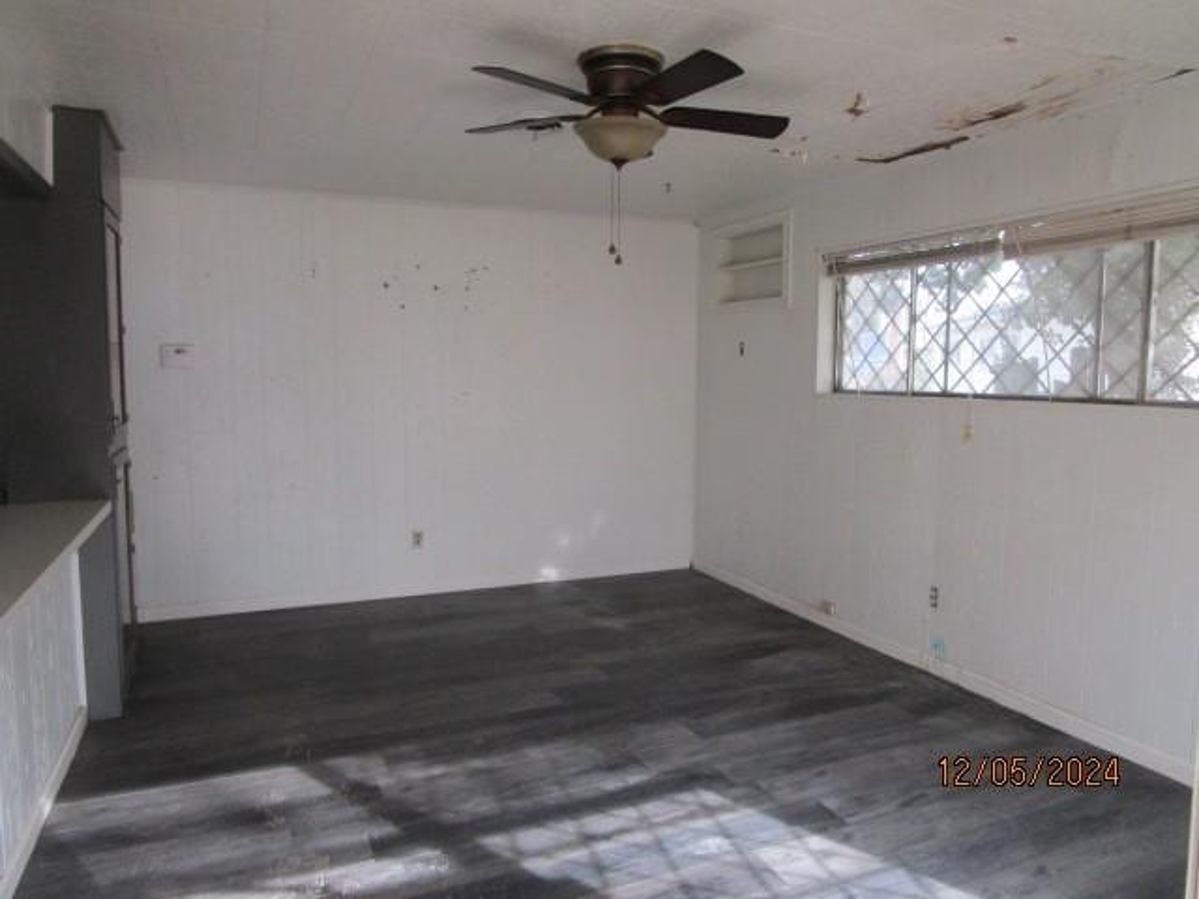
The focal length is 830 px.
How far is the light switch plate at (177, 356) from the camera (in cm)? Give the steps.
Opposite edges: (158, 355), (192, 355)
Real span ≈ 17.4 cm
Span in the image = 192 − 158 = 34 px
Distance = focal length × real span ÷ span in the image = 830 × 17.4 ÷ 34 = 424.8 cm
